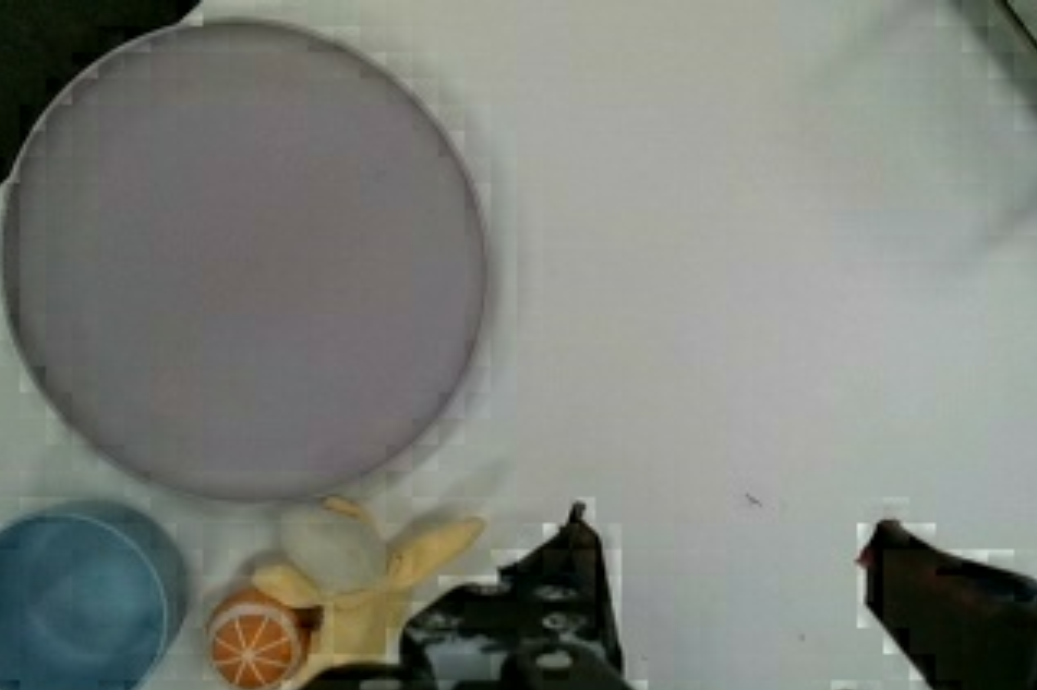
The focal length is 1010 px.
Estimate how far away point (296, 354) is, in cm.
53.0
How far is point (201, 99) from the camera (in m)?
0.50
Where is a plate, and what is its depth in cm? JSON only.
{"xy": [243, 253], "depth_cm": 52.9}
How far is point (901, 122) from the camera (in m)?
0.54
